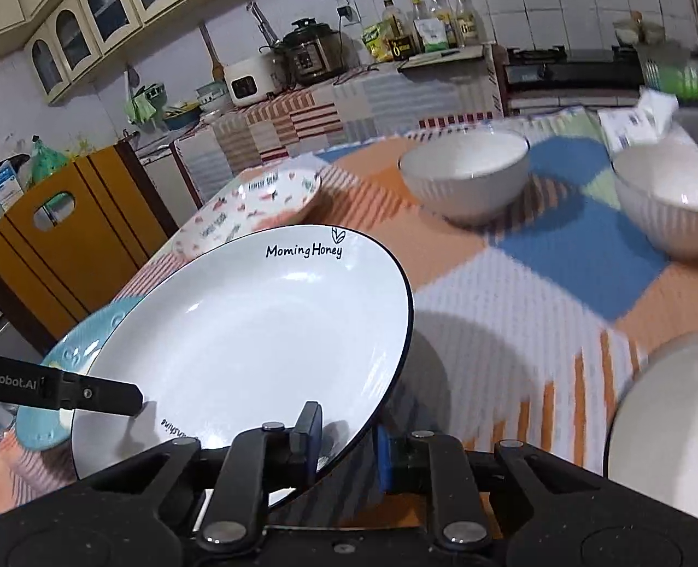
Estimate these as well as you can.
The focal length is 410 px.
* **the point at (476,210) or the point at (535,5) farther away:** The point at (535,5)
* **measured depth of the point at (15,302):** 50.8 cm
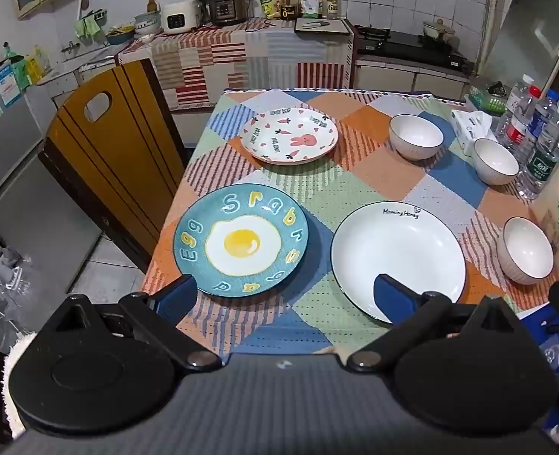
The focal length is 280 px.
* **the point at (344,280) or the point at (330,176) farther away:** The point at (330,176)
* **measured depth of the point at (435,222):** 39.5 cm
